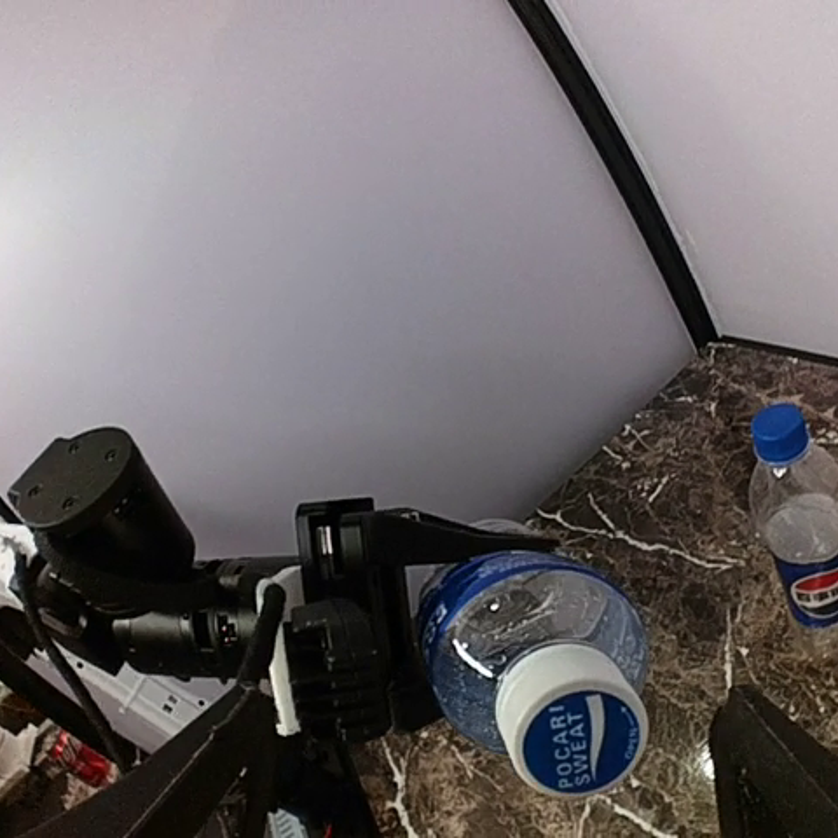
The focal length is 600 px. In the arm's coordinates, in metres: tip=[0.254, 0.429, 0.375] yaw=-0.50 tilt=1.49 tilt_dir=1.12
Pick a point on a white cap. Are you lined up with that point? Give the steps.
White cap: pixel (573, 725)
Where the gripper would land if lowered straight down: (567, 781)
Error right in the image ≈ 0.006 m
Error up in the image ≈ 0.009 m
Image right, in the arm's axes = (cos(yaw), sin(yaw)) = (cos(-0.50), sin(-0.50)) = (0.878, -0.479)
Image up, in the arm's axes = (-sin(yaw), cos(yaw)) = (0.479, 0.878)
Move = error right × image right + error up × image up = 0.006 × (0.878, -0.479) + 0.009 × (0.479, 0.878) = (0.010, 0.005) m
Target = tip + move = (0.254, 0.429) + (0.010, 0.005) = (0.264, 0.434) m
Distance to move = √(0.010² + 0.005²) = 0.011 m
Lined up (within 0.02 m)? 0.011 < 0.02, so yes
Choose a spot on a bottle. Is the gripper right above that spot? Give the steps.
Bottle: pixel (535, 650)
Where the gripper would land if lowered straight down: (567, 781)
Error right in the image ≈ -0.001 m
Error up in the image ≈ 0.029 m
Image right, in the arm's axes = (cos(yaw), sin(yaw)) = (cos(-0.50), sin(-0.50)) = (0.878, -0.479)
Image up, in the arm's axes = (-sin(yaw), cos(yaw)) = (0.479, 0.878)
Move = error right × image right + error up × image up = -0.001 × (0.878, -0.479) + 0.029 × (0.479, 0.878) = (0.013, 0.026) m
Target = tip + move = (0.254, 0.429) + (0.013, 0.026) = (0.267, 0.455) m
Distance to move = √(0.013² + 0.026²) = 0.029 m
Lined up (within 0.02 m)? 0.029 ≥ 0.02, so no
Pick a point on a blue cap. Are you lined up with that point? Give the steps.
Blue cap: pixel (779, 428)
Where the gripper would land if lowered straight down: (567, 781)
Error right in the image ≈ 0.099 m
Error up in the image ≈ 0.194 m
Image right, in the arm's axes = (cos(yaw), sin(yaw)) = (cos(-0.50), sin(-0.50)) = (0.878, -0.479)
Image up, in the arm's axes = (-sin(yaw), cos(yaw)) = (0.479, 0.878)
Move = error right × image right + error up × image up = 0.099 × (0.878, -0.479) + 0.194 × (0.479, 0.878) = (0.180, 0.123) m
Target = tip + move = (0.254, 0.429) + (0.180, 0.123) = (0.434, 0.552) m
Distance to move = √(0.180² + 0.123²) = 0.218 m
Lined up (within 0.02 m)? 0.218 ≥ 0.02, so no
